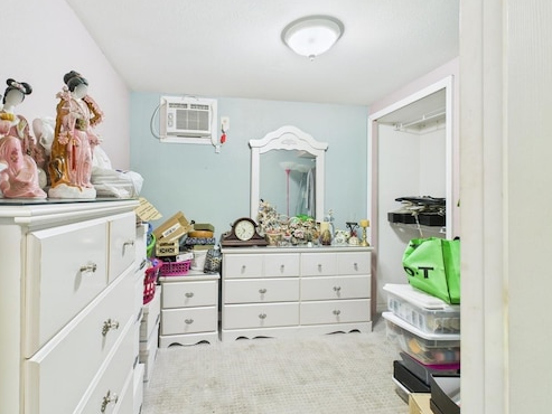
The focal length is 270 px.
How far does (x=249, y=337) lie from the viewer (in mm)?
2513

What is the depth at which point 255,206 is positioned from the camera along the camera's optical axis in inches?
116

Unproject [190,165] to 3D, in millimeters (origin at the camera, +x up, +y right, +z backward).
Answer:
(460, -925, -2774)

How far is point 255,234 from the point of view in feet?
8.63

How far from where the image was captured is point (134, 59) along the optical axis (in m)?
1.95

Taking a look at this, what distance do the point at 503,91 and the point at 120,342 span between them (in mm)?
1296

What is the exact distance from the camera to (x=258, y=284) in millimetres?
2530

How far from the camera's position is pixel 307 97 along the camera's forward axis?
9.57ft

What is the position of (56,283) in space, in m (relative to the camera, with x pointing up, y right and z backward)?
(-0.16, -0.47, -0.54)

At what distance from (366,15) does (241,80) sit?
118 centimetres

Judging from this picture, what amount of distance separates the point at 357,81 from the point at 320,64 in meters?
0.54

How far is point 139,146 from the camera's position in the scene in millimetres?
2627

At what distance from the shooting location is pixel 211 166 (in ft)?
9.27

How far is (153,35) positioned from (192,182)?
1.45 m

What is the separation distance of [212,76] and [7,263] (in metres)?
2.24

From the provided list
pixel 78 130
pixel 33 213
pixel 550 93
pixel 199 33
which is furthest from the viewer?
pixel 199 33

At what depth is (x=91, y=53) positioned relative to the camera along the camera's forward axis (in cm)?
162

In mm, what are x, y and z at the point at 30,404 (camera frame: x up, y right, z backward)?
(-369, -463, -485)

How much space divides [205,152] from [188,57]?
1028 mm

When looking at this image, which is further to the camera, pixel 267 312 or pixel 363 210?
pixel 363 210

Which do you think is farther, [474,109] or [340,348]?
[340,348]

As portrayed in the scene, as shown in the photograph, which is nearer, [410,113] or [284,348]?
[284,348]

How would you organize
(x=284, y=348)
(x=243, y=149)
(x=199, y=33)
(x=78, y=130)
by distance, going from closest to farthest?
(x=78, y=130) → (x=199, y=33) → (x=284, y=348) → (x=243, y=149)
